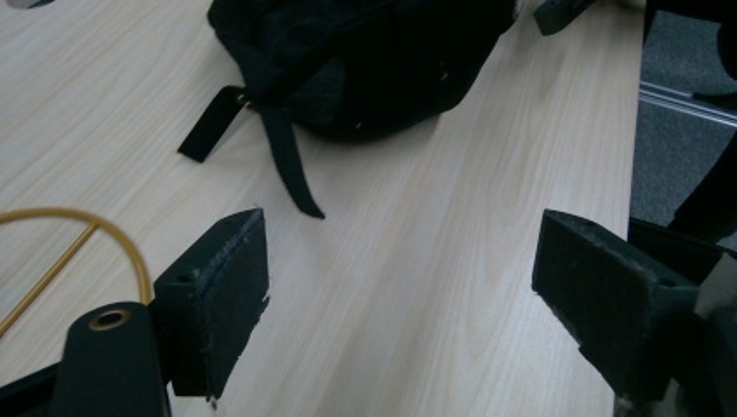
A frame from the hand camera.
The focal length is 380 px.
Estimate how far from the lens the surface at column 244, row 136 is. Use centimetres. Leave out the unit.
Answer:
26.0
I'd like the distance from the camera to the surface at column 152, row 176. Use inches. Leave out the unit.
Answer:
9.6
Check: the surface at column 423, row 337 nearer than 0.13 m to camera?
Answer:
no
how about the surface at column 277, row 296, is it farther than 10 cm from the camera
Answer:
yes
